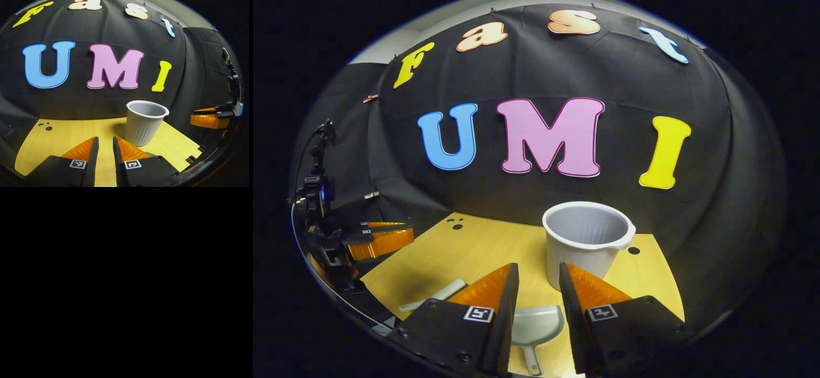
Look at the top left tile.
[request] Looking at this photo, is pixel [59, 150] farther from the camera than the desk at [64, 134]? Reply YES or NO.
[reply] NO
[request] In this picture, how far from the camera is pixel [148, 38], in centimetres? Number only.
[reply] 44.5
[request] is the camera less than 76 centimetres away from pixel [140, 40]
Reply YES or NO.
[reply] YES
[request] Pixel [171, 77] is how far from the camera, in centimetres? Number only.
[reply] 62.8
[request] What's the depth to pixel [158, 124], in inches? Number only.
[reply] 13.6
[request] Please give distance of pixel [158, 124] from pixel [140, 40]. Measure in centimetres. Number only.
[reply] 47.9
